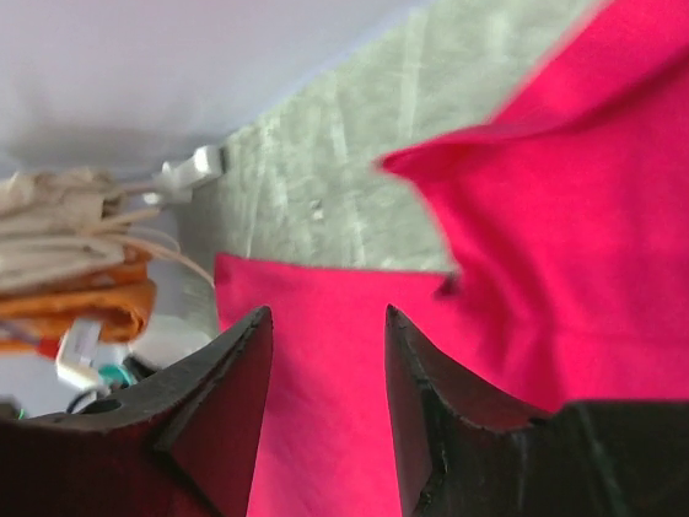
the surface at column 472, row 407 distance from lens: 7.4 centimetres
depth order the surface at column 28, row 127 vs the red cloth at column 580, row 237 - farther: the surface at column 28, row 127
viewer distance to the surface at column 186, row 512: 7.3 centimetres
